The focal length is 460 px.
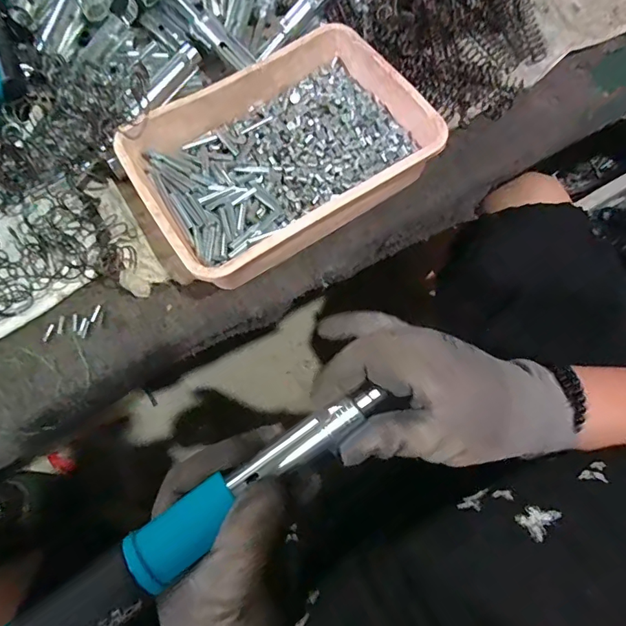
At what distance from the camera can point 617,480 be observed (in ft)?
0.694

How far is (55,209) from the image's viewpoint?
12.80 inches

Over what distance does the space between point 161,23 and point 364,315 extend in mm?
300

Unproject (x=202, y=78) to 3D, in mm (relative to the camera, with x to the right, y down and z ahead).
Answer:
(-92, -196, 382)

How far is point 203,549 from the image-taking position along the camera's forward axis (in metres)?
0.232

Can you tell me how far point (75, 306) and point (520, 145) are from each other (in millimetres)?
353

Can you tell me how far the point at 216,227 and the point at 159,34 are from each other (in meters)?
0.201

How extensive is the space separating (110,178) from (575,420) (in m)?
0.353

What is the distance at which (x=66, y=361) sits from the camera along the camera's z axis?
0.302m

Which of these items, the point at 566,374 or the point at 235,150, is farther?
the point at 235,150

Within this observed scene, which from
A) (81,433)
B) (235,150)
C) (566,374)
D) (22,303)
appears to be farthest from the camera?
(81,433)

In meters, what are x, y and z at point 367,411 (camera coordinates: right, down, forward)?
(0.030, 0.055, 0.255)

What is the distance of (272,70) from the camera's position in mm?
351

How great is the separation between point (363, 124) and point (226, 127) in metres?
0.106

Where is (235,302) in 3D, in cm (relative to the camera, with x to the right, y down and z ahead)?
(-5.3, -0.7, 31.5)

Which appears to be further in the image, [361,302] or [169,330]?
[361,302]

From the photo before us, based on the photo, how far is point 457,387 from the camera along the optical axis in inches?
9.66

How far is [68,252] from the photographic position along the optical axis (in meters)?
0.320

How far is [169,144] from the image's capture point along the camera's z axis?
13.33 inches

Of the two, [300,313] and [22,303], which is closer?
[22,303]

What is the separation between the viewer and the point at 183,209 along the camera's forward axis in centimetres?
31.9

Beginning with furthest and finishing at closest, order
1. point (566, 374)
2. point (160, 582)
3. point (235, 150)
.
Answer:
point (235, 150) → point (566, 374) → point (160, 582)

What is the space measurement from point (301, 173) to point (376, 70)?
0.096 m
